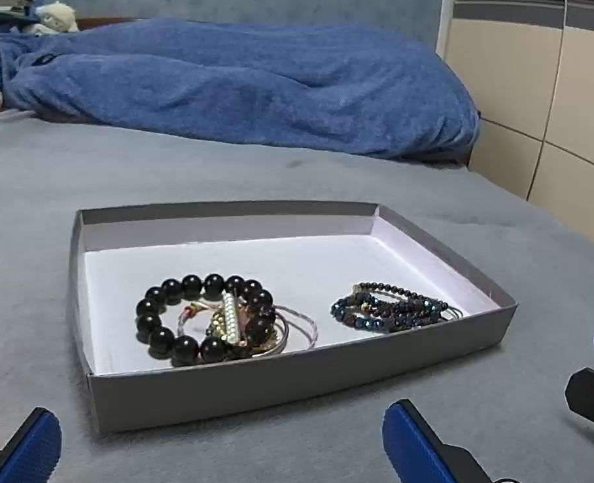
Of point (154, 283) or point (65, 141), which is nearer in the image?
point (154, 283)

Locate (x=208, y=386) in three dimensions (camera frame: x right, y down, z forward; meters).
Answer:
(-0.036, 0.059, 0.155)

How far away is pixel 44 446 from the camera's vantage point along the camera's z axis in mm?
81

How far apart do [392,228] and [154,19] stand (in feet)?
3.634

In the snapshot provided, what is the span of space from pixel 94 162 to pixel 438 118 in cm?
84.7

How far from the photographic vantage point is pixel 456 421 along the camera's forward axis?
19.8cm

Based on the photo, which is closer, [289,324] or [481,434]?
[481,434]

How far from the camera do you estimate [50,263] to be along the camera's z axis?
26.2 centimetres

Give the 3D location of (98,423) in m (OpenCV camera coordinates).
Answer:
(-0.080, 0.074, 0.139)

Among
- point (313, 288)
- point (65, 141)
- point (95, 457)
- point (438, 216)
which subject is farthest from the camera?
point (65, 141)

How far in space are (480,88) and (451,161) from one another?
0.881 meters

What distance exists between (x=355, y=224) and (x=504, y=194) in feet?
2.313

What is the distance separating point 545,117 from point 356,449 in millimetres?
1668

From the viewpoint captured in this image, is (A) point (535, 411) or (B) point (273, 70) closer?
(A) point (535, 411)

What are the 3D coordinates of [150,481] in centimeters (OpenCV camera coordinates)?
(-5.5, 9.4, 13.0)

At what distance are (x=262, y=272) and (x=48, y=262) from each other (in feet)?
0.547

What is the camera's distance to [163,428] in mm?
157

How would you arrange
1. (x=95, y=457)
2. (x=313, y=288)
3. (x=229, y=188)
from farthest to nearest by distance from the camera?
(x=229, y=188) > (x=313, y=288) > (x=95, y=457)

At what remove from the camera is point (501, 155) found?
5.301 feet

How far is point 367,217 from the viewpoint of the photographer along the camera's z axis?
1.355ft

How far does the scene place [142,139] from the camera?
732 mm

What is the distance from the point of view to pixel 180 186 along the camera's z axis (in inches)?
18.79

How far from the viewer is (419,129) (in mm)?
996
